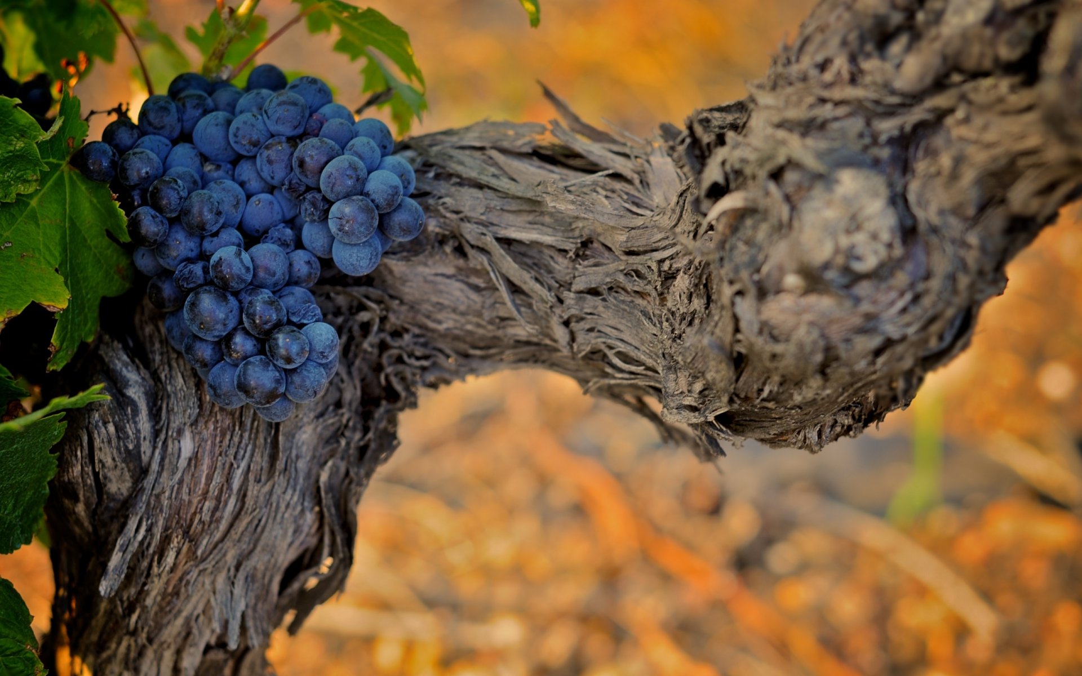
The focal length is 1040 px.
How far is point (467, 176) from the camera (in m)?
0.446
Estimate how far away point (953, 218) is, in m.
0.323
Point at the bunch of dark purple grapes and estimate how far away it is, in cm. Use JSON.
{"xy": [255, 224], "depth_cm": 40.5}
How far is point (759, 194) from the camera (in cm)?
33.8
